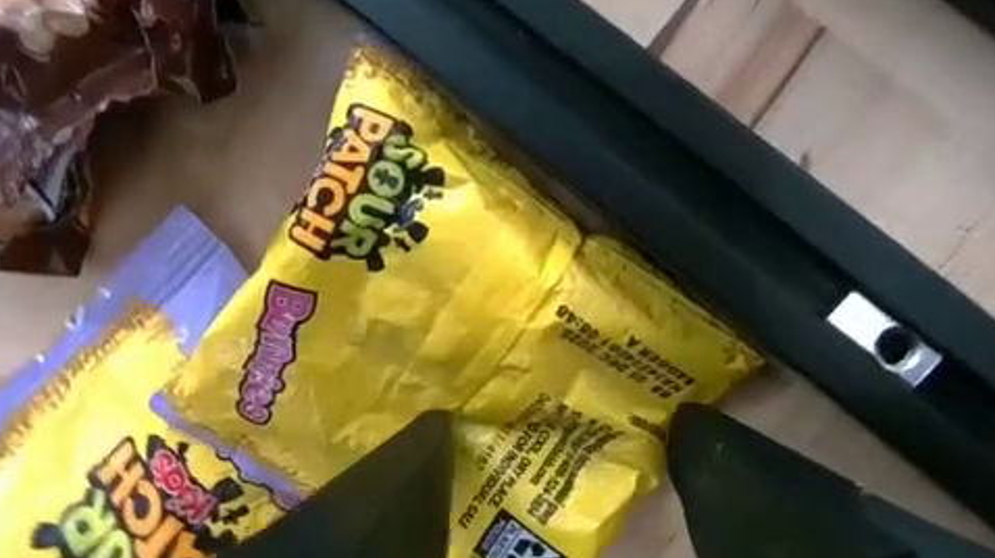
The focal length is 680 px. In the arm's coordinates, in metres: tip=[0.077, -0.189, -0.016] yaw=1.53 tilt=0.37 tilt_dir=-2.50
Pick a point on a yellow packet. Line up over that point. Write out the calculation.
Yellow packet: pixel (363, 332)
Spot straight below the gripper: (578, 435)
Error right in the image ≈ -0.030 m
Error up in the image ≈ 0.018 m
Image right, in the arm's axes = (cos(yaw), sin(yaw)) = (cos(1.53), sin(1.53)) = (0.041, 0.999)
Image up, in the arm's axes = (-sin(yaw), cos(yaw)) = (-0.999, 0.041)
Move = error right · image right + error up · image up = -0.030 · (0.041, 0.999) + 0.018 · (-0.999, 0.041) = (-0.019, -0.029) m
Goal = tip + move = (0.077, -0.189) + (-0.019, -0.029) = (0.058, -0.218) m
Distance to move = √((-0.019)² + (-0.029)²) = 0.035 m
Lined up to begin with (within 0.02 m)? 0.035 ≥ 0.02, so no
